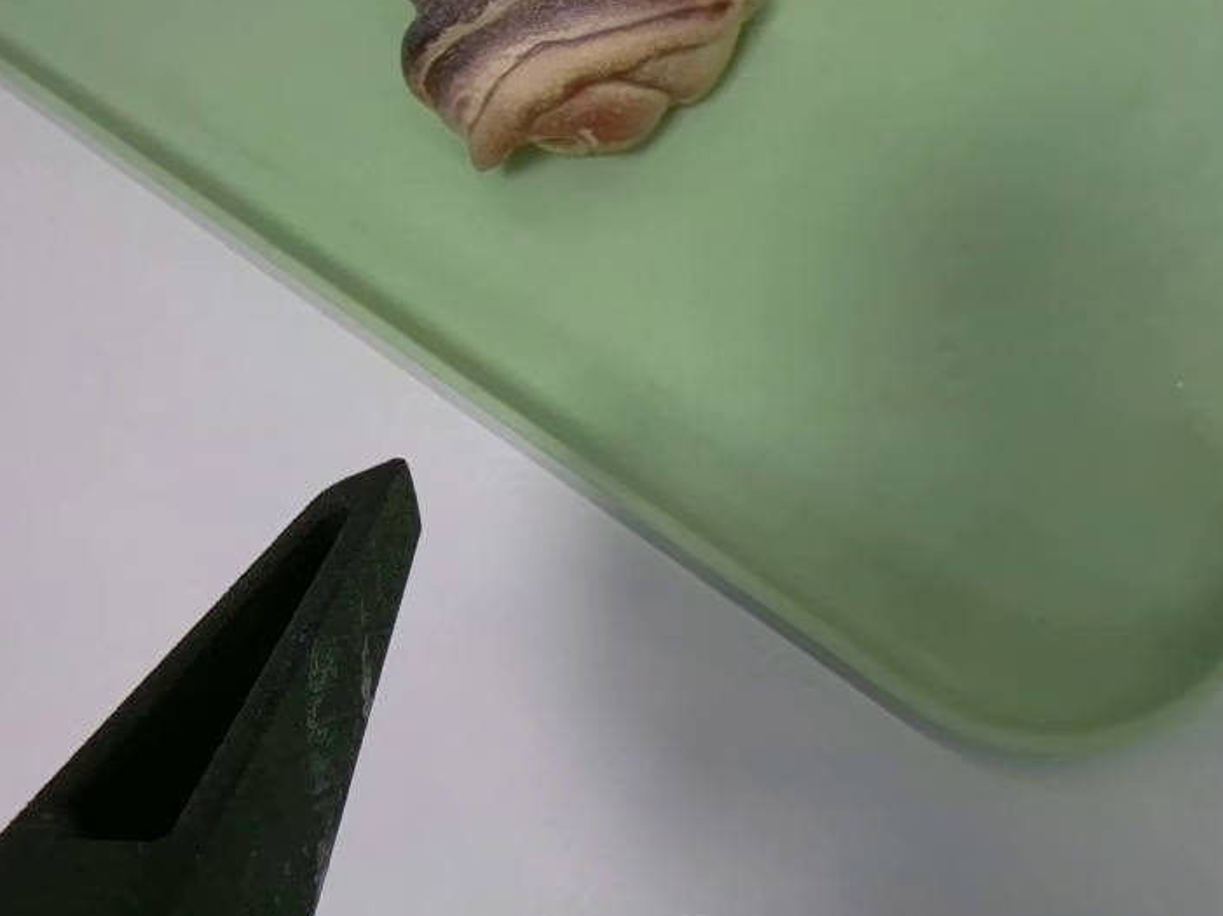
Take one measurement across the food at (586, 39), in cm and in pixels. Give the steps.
Real span: about 5.9 cm
Endpoints: (405, 39), (737, 39)
Apparent span = 737 - 405 = 332 px
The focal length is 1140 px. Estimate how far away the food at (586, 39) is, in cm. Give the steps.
Depth = focal length * real span / apparent span = 1140 * 5.9 / 332 = 20.3 cm
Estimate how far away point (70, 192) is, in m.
0.260
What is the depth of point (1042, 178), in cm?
20.1
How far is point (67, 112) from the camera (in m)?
0.252
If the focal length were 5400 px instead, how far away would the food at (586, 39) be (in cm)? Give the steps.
Depth = focal length * real span / apparent span = 5400 * 5.9 / 332 = 96.0 cm
